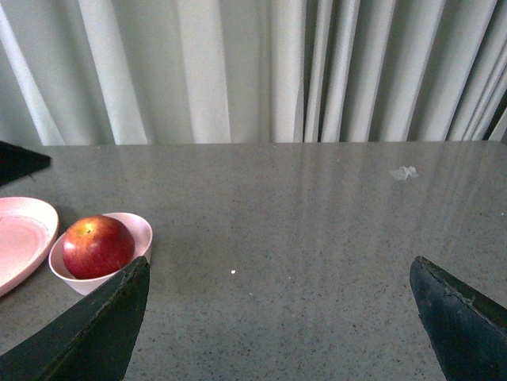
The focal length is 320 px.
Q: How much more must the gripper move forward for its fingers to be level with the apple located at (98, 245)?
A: Approx. 0.196 m.
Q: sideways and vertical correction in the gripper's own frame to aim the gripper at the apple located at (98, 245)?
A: The gripper should go 0.181 m left and 0.154 m down.
